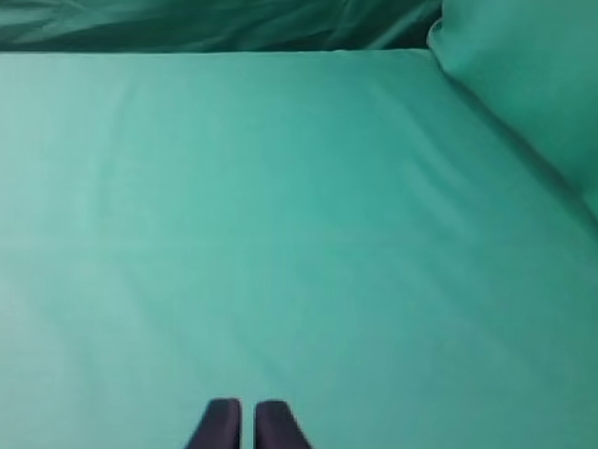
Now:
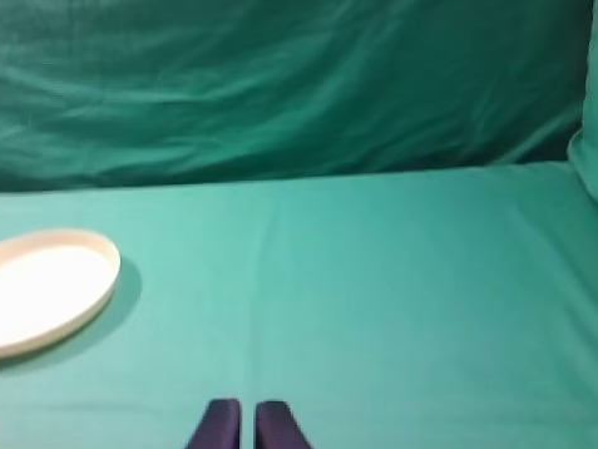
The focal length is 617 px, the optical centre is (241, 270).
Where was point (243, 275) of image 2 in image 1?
[95, 131]
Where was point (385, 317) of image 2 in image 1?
[242, 169]
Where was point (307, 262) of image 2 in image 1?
[166, 122]
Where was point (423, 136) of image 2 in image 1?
[292, 16]
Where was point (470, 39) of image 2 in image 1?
out of view
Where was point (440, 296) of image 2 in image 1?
[298, 152]
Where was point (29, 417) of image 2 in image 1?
out of view
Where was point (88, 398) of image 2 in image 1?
out of view
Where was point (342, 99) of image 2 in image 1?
out of view
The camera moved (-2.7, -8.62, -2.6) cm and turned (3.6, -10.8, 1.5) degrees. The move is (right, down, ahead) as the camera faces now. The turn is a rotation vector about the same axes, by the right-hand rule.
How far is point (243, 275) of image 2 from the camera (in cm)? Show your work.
Same point in image 1: (95, 131)
Lens distortion: small
With the camera's turn undone = (95, 131) rotated by (-3.6, 10.8, -1.5) degrees = (212, 177)
Disparity in y = 177 - 275 = -98 px
Pixels from centre = 177 - 270 = -93 px
Depth = (focal length * move down - pixels from centre * move ahead) / disparity = (617 * (-8.62) - (-93) * (-2.6)) / (-98) = (-5318.54 - 241.8) / (-98) = -5560.34 / (-98) = 56.7 cm
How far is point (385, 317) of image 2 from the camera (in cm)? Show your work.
Same point in image 1: (242, 169)
Lens distortion: small
With the camera's turn undone = (242, 169) rotated by (-3.6, 10.8, -1.5) degrees = (357, 206)
Disparity in y = 206 - 317 = -111 px
Pixels from centre = 206 - 270 = -64 px
Depth = (focal length * move down - pixels from centre * move ahead) / disparity = (617 * (-8.62) - (-64) * (-2.6)) / (-111) = (-5318.54 - 166.4) / (-111) = -5484.94 / (-111) = 49.4 cm
